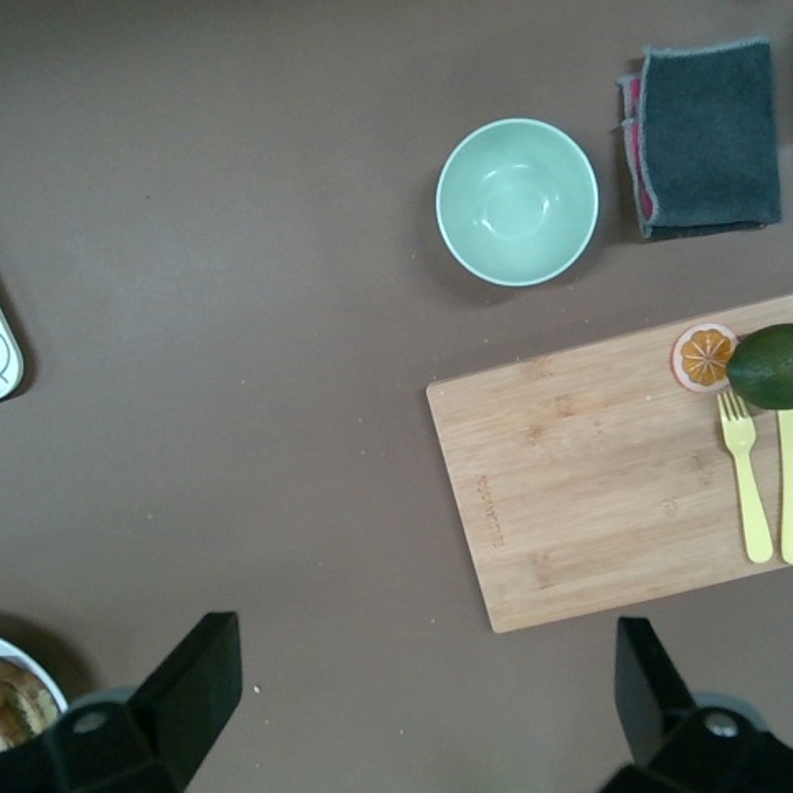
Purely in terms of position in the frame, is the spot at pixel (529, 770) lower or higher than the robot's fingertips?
Lower.
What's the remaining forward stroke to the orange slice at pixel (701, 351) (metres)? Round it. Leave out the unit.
0.37
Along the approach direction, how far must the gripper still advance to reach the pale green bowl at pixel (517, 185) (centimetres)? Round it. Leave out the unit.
37
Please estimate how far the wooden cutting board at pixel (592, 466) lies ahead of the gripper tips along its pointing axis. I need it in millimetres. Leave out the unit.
384
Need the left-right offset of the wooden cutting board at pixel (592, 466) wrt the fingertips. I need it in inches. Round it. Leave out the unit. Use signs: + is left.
-4
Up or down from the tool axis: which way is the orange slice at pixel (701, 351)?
up
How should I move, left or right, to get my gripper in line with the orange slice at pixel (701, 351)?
right
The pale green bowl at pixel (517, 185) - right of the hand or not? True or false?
True.
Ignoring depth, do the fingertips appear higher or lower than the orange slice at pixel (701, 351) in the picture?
Lower.
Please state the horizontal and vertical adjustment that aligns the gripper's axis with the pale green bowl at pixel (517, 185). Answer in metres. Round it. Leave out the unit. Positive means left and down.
(-0.05, -0.19)
